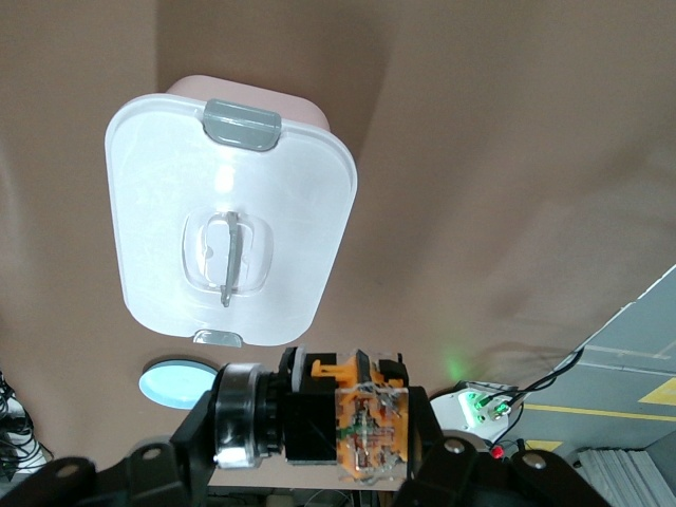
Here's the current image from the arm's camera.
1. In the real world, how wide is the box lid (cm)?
~23.2 centimeters.
